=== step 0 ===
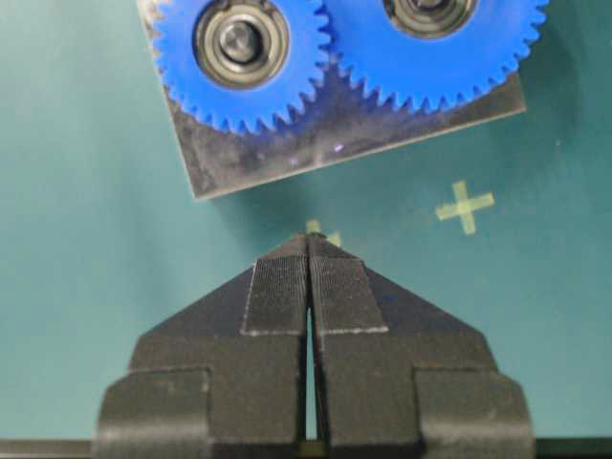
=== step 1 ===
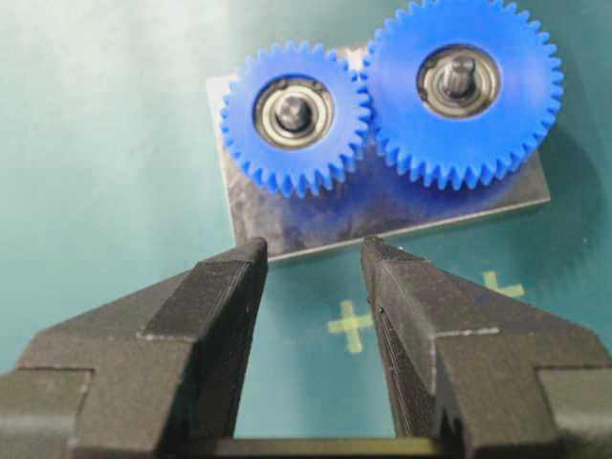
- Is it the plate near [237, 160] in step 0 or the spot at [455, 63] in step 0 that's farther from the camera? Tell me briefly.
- The more distant is the plate near [237, 160] in step 0.
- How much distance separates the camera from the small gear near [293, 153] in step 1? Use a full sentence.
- The camera is 0.249 m from the small gear near [293, 153] in step 1.
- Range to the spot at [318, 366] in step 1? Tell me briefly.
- 0.300 m from the camera.
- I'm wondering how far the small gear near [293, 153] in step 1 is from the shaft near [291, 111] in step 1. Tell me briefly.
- I'd say 0.017 m.
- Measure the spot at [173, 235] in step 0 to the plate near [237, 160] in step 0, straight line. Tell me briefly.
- Close to 0.053 m.
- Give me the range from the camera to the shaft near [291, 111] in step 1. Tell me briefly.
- Around 0.250 m.
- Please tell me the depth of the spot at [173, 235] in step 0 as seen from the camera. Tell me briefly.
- Estimated at 0.296 m.
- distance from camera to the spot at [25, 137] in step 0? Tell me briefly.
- That's 0.295 m.
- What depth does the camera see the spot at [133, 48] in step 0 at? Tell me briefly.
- About 0.285 m from the camera.
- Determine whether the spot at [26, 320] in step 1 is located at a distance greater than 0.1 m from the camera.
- yes
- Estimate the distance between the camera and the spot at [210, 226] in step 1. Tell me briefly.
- The spot at [210, 226] in step 1 sits about 0.321 m away.
